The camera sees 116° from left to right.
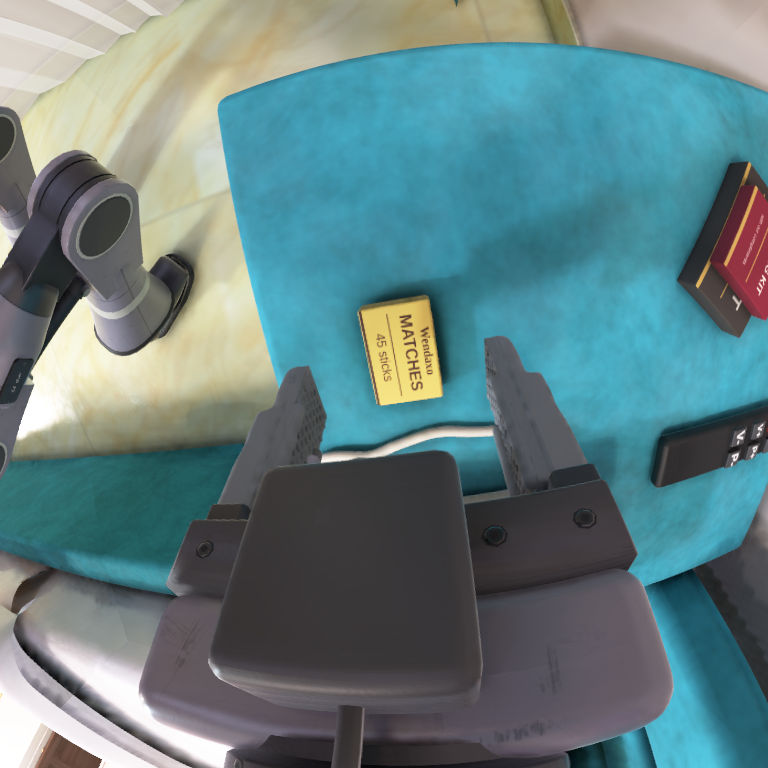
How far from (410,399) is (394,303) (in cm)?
5.2

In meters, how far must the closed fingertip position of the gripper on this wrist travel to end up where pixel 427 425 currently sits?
0.07

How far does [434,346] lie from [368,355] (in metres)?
0.03

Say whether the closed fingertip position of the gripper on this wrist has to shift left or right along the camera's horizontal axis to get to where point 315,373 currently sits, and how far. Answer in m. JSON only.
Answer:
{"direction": "left", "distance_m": 0.046}

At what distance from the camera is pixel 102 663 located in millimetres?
358

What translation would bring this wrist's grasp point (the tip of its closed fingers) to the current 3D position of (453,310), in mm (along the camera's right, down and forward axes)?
(30, -37, 39)

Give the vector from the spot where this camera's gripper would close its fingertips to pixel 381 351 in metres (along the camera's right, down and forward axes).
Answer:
(-0.008, -0.015, 0.034)

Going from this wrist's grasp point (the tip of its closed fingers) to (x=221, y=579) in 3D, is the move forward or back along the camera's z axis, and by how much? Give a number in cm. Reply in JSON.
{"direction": "back", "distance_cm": 9.3}

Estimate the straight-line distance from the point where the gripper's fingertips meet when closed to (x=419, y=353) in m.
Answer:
0.04

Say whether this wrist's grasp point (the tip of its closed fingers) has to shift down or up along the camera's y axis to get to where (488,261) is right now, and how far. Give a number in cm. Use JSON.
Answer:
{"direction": "up", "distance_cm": 6.2}

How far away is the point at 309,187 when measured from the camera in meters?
0.18

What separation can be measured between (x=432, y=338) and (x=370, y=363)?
0.112 feet

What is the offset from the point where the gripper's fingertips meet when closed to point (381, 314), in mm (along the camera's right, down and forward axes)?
(-8, -32, 27)

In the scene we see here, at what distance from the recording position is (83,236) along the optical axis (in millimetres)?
289

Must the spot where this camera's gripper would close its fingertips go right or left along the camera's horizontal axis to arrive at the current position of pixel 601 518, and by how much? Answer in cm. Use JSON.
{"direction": "right", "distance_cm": 3.4}

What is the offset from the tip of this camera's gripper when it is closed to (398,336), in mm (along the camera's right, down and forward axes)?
(0, -22, 30)

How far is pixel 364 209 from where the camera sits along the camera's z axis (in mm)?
179

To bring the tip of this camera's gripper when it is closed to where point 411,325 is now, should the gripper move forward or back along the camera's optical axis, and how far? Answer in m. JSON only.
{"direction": "forward", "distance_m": 0.028}

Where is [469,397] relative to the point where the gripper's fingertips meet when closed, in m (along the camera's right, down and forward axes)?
(0.042, 0.010, 0.057)

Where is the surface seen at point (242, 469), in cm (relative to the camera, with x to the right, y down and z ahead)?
(-4.3, 2.6, 10.7)
